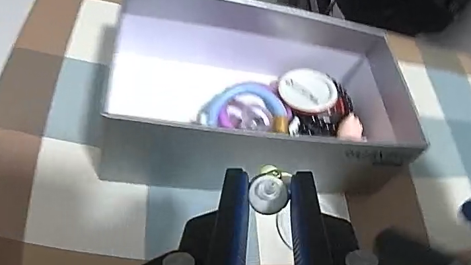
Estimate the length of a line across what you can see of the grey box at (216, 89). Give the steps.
Actual span ~ 19.8 cm
Edges: (108, 79), (415, 110)
Span in the image = sqrt((415 - 108)**2 + (110 - 79)**2) = 309 px
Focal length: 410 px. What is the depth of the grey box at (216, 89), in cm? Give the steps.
Depth = focal length * actual span / span in the image = 410 * 19.8 / 309 = 26.3 cm
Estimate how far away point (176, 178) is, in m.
0.213
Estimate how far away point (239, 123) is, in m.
0.252
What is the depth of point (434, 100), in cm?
36.1
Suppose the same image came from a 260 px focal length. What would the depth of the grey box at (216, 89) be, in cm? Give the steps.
Depth = focal length * actual span / span in the image = 260 * 19.8 / 309 = 16.7 cm
